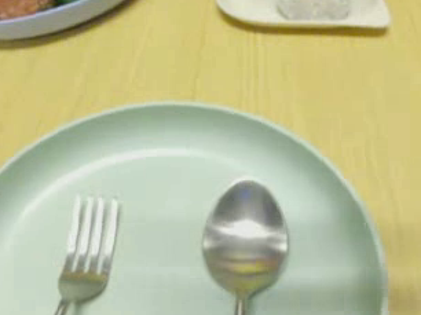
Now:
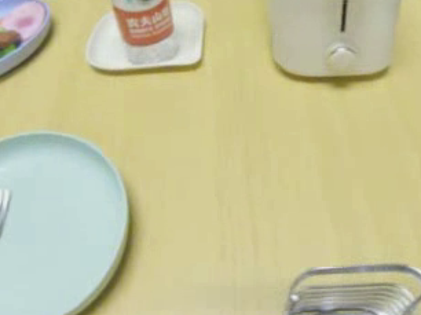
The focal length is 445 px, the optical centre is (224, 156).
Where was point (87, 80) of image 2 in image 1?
[220, 36]
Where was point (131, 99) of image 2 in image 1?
[294, 66]
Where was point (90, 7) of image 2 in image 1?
out of view
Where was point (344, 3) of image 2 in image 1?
out of view
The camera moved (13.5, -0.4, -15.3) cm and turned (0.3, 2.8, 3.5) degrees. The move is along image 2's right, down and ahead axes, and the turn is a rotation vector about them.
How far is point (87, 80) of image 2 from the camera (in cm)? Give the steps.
Match in image 1: (220, 36)
Lens distortion: too large to triangulate
Depth by eye: about 49.2 cm
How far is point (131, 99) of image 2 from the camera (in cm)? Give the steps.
Match in image 1: (294, 66)
Lens distortion: too large to triangulate
Depth by eye: about 46.0 cm
